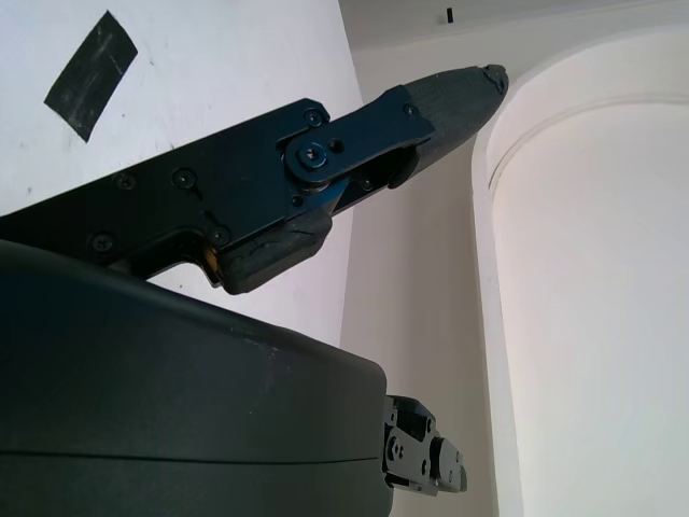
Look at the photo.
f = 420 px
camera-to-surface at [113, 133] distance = 26.9 centimeters
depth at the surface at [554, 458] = 51.4 centimeters
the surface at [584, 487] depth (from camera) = 49.4 centimeters
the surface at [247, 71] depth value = 43.1 centimeters
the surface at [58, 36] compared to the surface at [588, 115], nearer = the surface at [58, 36]
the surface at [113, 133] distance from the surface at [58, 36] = 5.7 centimeters
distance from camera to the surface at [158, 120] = 31.1 centimeters
